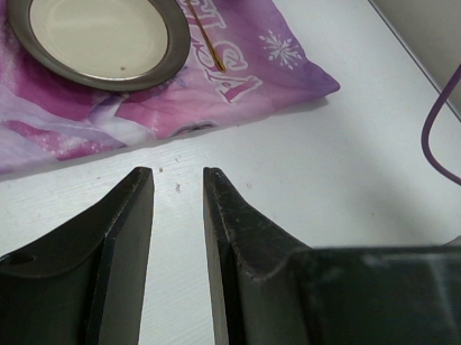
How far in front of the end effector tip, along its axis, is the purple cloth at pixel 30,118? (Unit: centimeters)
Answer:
20.7 cm
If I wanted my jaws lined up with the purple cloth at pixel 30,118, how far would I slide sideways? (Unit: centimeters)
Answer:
left by 15.8 cm
